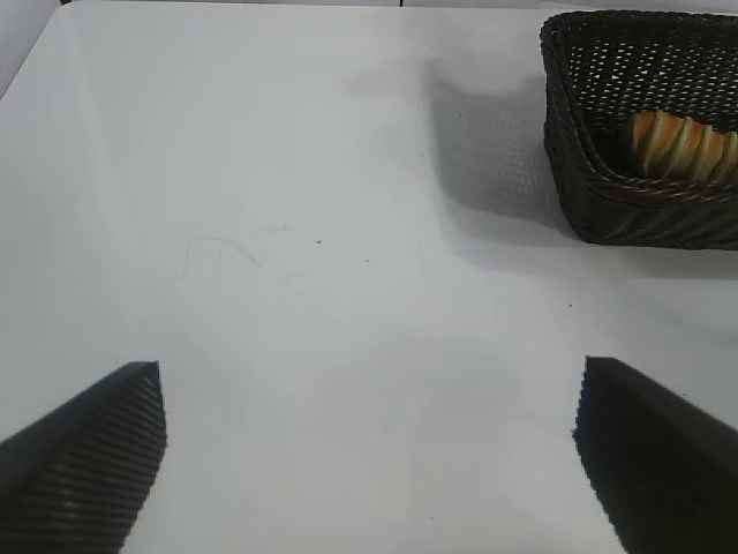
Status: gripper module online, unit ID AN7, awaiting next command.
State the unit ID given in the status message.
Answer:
The unit ID is AN7.
Find the real distance, not the image one, between the bread @ (680, 141) and the basket @ (588, 173). Roughly is fine.
Answer:
5 inches
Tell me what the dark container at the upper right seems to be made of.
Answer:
It seems to be made of woven wicker or a wicker-like plastic.
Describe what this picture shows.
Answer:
A mostly empty white table is seen from above, with a dark woven basket holding a golden-brown ridged pastry at the upper right and two dark gripper fingers at the lower corners.
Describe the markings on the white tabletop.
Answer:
It has a few faint thin scratch-like lines and some tiny dark specks.
